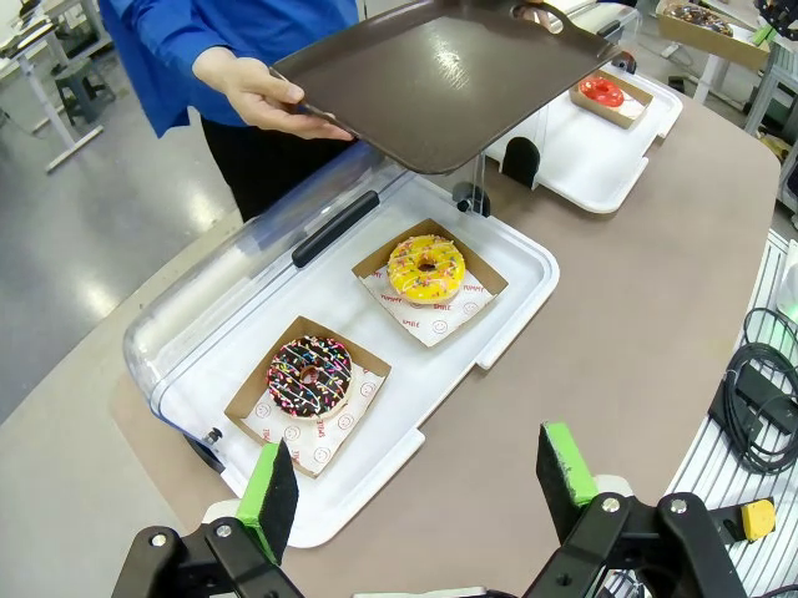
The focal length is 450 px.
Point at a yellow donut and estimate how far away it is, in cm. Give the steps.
Pixel: (425, 264)
Edges: (388, 274), (464, 264)
Apparent size = √((464 - 388)² + (274 - 264)²) = 77 px
True size ≈ 9.3 cm
Distance = focal length × true size / apparent size = 450 × 9.3 / 77 = 54.4 cm
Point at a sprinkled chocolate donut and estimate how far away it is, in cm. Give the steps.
Pixel: (308, 376)
Edges: (309, 336), (309, 416)
Apparent size = 416 - 336 = 80 px
True size ≈ 8.7 cm
Distance = focal length × true size / apparent size = 450 × 8.7 / 80 = 48.9 cm
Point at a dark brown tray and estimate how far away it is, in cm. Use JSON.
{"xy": [428, 80], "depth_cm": 45.4}
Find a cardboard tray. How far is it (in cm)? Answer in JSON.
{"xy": [607, 112], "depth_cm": 70.5}
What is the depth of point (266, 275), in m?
0.567
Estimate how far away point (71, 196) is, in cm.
206.4
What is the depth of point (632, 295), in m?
0.540
